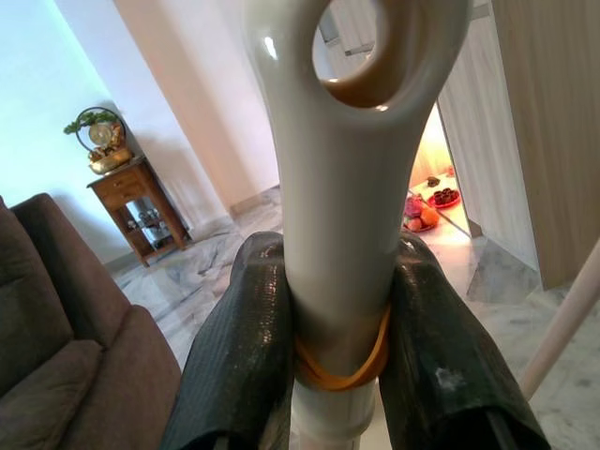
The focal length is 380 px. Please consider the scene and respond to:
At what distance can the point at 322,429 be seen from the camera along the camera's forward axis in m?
0.092

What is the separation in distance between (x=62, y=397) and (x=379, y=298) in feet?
2.982

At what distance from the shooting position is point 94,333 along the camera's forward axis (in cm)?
85.9

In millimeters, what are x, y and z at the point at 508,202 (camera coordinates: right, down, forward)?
(592, -63, 1093)

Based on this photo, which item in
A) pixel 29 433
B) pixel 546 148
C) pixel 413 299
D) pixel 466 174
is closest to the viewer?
pixel 413 299

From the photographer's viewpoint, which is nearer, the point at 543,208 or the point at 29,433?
the point at 29,433

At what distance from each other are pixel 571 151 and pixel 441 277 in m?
1.104

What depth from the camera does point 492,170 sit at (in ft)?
3.627

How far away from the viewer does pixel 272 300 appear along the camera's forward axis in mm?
66

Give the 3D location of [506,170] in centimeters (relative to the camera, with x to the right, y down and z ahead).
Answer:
(55.5, -14.9, 103.3)

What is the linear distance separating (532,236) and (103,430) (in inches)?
44.87

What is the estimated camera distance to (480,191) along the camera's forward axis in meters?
1.232

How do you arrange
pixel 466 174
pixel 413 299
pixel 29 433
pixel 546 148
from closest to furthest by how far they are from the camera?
pixel 413 299, pixel 29 433, pixel 546 148, pixel 466 174

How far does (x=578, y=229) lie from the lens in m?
1.026

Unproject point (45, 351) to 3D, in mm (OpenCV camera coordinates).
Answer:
(-544, 266, 795)

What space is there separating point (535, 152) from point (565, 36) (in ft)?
0.862

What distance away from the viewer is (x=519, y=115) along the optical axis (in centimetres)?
91.4

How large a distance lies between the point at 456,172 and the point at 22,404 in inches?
53.74

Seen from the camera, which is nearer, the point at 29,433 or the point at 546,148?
the point at 29,433

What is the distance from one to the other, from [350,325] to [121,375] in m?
0.934

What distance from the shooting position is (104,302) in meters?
0.910

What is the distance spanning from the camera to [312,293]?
0.067 metres
